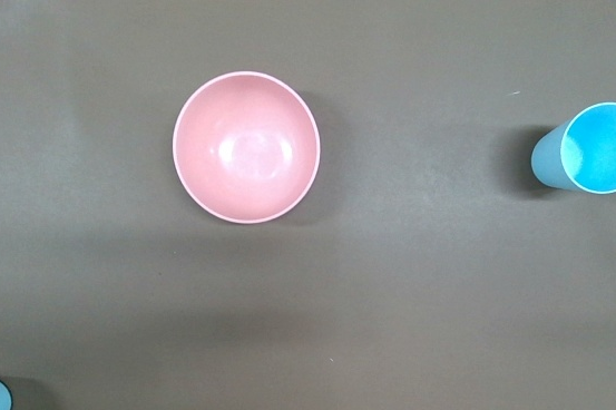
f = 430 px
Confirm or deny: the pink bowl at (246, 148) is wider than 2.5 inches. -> Yes
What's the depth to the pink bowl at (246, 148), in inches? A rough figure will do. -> I'd say 17 inches.
